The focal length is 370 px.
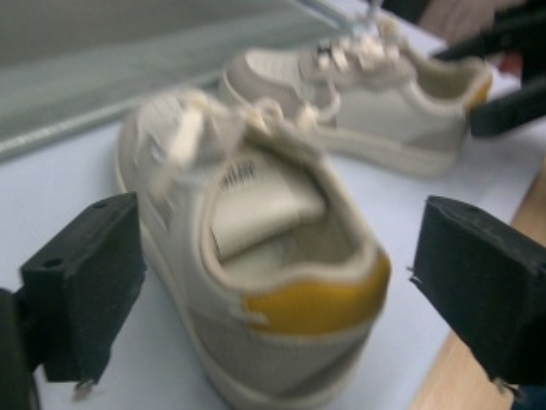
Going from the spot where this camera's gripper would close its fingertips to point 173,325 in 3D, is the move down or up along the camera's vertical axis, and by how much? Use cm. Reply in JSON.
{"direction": "down", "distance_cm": 4.0}

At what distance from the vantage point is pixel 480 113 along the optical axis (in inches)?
8.28

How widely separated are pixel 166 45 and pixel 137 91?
2.82 inches

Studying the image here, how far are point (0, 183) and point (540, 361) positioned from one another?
0.21 metres

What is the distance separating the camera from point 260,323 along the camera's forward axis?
90mm

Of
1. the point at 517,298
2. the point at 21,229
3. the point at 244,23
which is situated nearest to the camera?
the point at 517,298

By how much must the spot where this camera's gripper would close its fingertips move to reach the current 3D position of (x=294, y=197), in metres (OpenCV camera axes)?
(0.006, -0.010, 0.021)

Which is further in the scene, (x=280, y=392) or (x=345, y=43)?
(x=345, y=43)

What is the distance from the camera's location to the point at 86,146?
7.72 inches

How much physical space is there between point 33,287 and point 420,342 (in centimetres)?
16.1

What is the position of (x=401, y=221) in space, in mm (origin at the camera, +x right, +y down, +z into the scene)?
(74, 9, 221)

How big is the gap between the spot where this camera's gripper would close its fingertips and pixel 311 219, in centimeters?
2.5

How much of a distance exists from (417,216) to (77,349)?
0.20 meters

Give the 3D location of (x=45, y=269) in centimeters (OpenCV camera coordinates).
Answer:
(-3.9, 1.1, 6.0)

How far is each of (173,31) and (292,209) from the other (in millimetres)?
239

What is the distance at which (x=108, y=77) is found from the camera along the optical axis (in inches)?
9.31

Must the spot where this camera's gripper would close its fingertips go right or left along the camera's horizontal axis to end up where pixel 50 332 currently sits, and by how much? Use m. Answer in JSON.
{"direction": "left", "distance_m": 0.040}

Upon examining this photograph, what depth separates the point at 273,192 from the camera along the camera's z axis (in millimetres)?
134

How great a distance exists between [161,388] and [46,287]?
0.09 m

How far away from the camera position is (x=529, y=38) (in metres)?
0.25

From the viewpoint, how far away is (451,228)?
0.09 metres

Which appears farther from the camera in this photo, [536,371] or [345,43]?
[345,43]

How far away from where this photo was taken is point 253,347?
0.10 meters

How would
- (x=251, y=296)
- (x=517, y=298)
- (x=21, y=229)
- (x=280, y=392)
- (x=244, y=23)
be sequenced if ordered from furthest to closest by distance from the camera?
(x=244, y=23)
(x=21, y=229)
(x=280, y=392)
(x=251, y=296)
(x=517, y=298)

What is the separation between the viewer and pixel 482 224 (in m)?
0.08

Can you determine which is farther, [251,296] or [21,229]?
[21,229]

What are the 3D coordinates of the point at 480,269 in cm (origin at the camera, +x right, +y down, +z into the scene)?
(4.1, 1.3, 7.7)
